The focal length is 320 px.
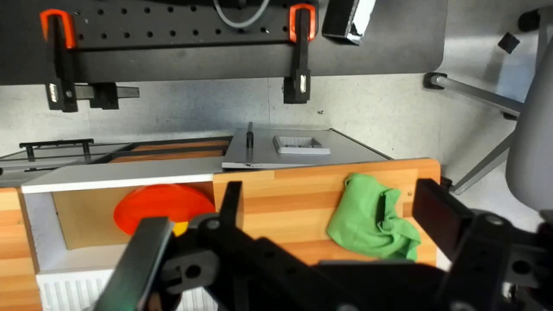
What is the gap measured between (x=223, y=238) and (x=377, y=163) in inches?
19.18

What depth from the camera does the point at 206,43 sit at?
14.85 inches

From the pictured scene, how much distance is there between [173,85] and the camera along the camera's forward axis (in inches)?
42.32

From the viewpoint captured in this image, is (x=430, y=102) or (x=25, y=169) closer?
(x=25, y=169)

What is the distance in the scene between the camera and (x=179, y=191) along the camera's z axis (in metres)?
0.582

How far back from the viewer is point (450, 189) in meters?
1.131

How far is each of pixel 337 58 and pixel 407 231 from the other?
0.333 m

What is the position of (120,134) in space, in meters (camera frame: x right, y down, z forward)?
(-0.553, -0.078, 1.125)

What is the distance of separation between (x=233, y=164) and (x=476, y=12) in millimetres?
1034

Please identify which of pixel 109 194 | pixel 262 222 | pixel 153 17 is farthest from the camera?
pixel 109 194

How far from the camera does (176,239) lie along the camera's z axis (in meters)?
0.111

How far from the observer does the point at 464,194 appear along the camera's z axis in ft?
3.955

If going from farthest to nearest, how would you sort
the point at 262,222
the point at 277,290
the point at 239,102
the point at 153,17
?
the point at 239,102 > the point at 262,222 > the point at 153,17 > the point at 277,290

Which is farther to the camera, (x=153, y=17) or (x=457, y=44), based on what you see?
(x=457, y=44)

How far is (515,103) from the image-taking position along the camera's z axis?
38.92 inches

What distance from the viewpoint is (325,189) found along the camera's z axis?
1.850ft

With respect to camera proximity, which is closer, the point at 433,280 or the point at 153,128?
the point at 433,280

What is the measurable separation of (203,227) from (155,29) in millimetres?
329

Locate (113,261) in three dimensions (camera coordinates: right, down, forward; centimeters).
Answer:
(-31.9, 20.7, 62.1)

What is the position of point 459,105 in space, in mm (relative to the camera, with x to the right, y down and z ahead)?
(659, -183, 1139)

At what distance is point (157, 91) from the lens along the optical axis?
1.081 m

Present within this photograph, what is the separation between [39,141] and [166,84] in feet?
1.653

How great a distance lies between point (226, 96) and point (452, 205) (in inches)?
39.66
